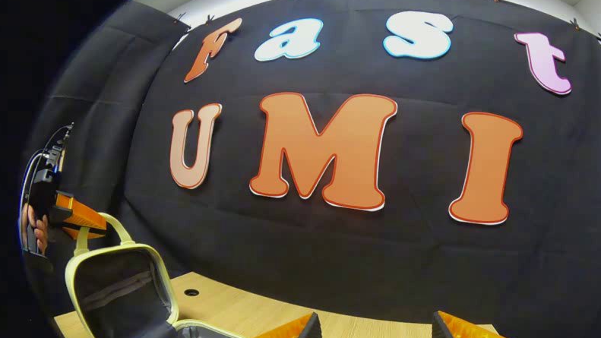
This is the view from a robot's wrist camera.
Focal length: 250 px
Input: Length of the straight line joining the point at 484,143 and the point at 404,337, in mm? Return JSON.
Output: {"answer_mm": 595}
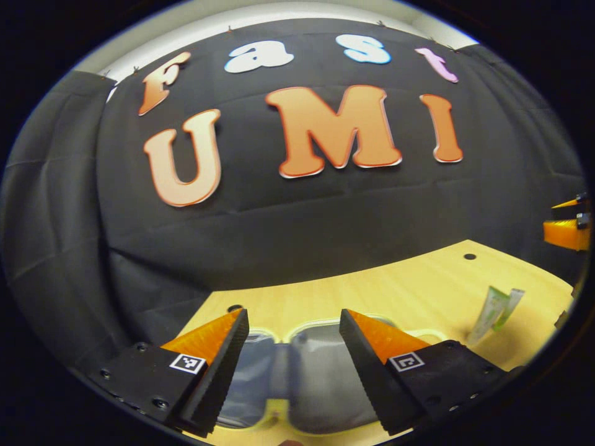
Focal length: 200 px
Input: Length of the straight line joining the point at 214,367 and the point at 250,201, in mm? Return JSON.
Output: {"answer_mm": 548}
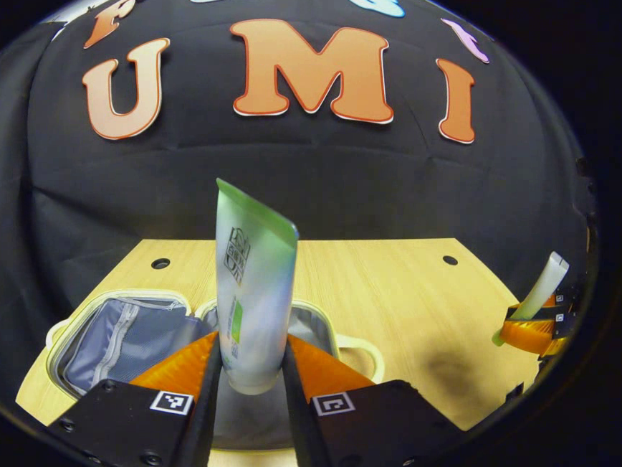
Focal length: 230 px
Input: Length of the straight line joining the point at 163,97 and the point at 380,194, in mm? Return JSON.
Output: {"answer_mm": 644}
